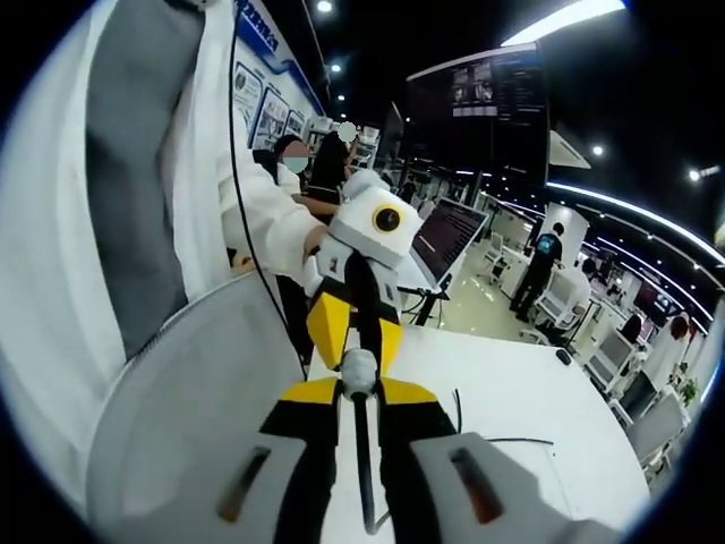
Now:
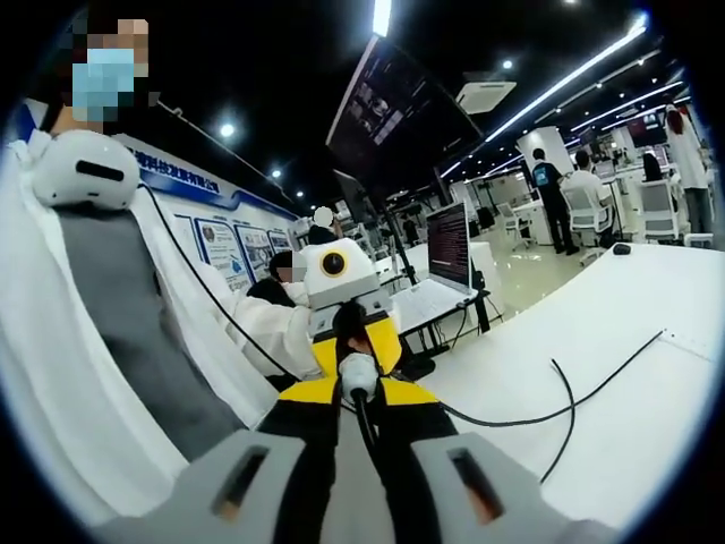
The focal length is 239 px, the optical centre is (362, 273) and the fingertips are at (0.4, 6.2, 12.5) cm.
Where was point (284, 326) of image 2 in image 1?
[277, 215]
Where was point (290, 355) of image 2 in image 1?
[267, 246]
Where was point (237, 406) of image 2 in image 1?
[187, 268]
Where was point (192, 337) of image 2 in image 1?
[182, 175]
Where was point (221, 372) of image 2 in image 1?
[191, 226]
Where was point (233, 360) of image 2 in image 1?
[209, 219]
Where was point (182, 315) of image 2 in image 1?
[187, 147]
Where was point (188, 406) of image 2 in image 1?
[142, 255]
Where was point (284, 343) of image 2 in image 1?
[268, 231]
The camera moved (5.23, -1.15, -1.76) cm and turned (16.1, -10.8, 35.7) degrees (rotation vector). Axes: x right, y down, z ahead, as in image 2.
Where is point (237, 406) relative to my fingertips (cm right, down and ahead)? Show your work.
Match in image 1: (187, 268)
Lens distortion: too large to triangulate
Depth: about 22.5 cm
Right of the camera: about -15.0 cm
Down from the camera: about 15.9 cm
Offset = (right, down, depth) - fingertips = (-15.0, 15.9, 22.5) - (0.4, 6.2, 12.5) = (-15.4, 9.7, 10.0) cm
Would closing now pinch that exact spot? no
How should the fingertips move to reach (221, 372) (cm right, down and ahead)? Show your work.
Match in image 1: (191, 226)
Lens distortion: large, but it has little effect on this depth
Without the rotation = (191, 226) rotated by (-16.1, 10.8, -35.7) degrees = (268, 379)
Shift in x = 268 - 221 = 47 px
Pixels from centre = 268 - 362 = -94 px
Depth = (focal length * move right - pixels from centre * move ahead) / shift = (239 * 5.23 - (-94) * (-1.76)) / 47 = (1249.97 - 165.44) / 47 = 1084.53 / 47 = 23.1 cm
Right of the camera: about -16.8 cm
Down from the camera: about 11.8 cm
Offset = (right, down, depth) - fingertips = (-16.8, 11.8, 23.1) - (0.4, 6.2, 12.5) = (-17.2, 5.6, 10.6) cm
Would closing now pinch that exact spot? no
